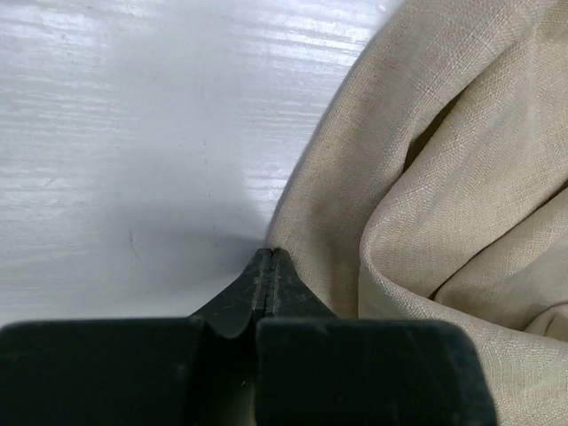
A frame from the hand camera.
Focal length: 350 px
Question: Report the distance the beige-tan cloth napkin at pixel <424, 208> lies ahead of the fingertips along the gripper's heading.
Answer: About 0.6 centimeters, forward only.

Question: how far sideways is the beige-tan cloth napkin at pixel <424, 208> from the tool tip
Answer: Maybe 6.0 centimeters right.

